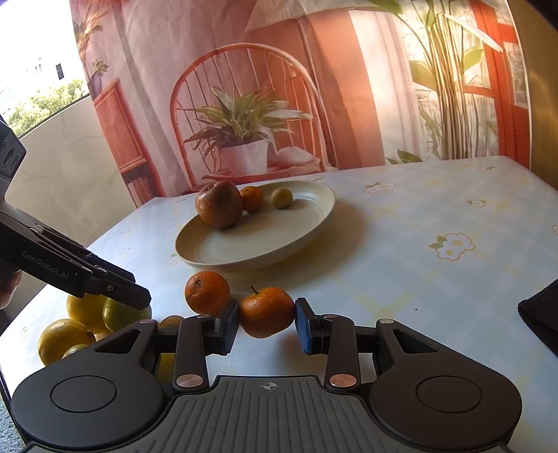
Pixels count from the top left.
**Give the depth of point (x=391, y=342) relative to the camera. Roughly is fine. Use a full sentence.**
From the lens, point (x=391, y=342) is about 7 cm away.

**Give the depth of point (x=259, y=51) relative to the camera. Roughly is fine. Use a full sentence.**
From the lens, point (x=259, y=51) is about 45 cm away.

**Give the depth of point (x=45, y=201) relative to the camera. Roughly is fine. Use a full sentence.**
From the lens, point (x=45, y=201) is about 81 cm away.

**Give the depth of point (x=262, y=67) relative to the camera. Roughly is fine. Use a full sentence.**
From the lens, point (x=262, y=67) is about 47 cm away.

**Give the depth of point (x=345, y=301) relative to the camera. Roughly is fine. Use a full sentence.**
From the lens, point (x=345, y=301) is about 18 cm away.

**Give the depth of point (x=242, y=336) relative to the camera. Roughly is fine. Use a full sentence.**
From the lens, point (x=242, y=336) is about 18 cm away.

